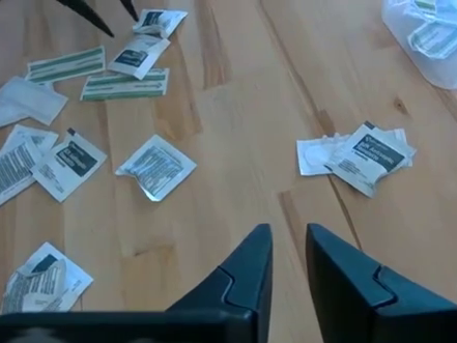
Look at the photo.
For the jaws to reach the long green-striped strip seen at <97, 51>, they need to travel 19.2 centimetres to the left, 6.3 centimetres up and 29.8 centimetres forward.
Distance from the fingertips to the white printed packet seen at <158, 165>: 21.4 centimetres.
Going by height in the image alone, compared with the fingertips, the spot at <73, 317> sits lower.
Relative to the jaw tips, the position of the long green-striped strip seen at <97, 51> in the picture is higher.
